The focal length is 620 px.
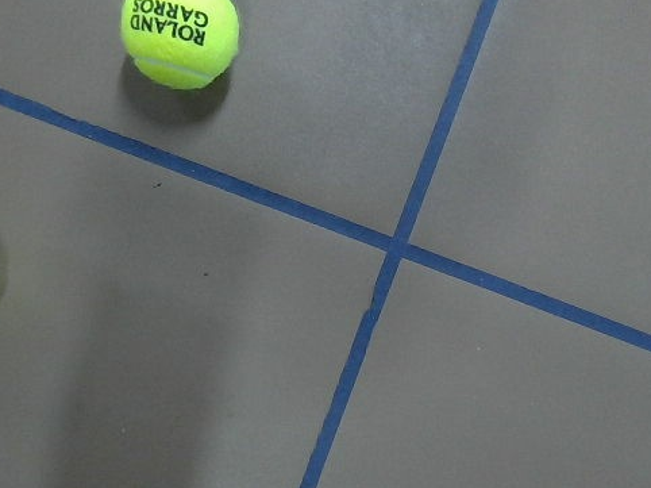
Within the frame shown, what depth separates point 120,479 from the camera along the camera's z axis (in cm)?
38.6

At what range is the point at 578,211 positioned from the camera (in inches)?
16.43

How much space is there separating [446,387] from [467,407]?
0.75 inches

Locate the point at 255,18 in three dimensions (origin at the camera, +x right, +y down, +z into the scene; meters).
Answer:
(-0.046, -0.147, 0.414)

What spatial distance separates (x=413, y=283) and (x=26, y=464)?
0.895 feet

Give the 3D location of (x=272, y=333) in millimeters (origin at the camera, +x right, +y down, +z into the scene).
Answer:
(-34, 57, 399)

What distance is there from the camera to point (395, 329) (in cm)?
40.4

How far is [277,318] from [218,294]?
0.041 meters

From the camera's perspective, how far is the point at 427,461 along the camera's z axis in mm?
399

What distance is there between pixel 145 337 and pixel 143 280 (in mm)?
36

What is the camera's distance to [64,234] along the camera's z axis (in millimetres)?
395

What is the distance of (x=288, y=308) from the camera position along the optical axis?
40.1 centimetres

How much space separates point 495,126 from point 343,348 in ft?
0.577

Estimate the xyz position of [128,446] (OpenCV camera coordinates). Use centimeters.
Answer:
(-12.5, 12.9, 38.8)

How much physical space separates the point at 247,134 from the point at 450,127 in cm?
13.3

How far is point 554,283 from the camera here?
413 mm

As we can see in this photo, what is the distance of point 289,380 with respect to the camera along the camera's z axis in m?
0.397

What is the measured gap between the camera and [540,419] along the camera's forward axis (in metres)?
0.405
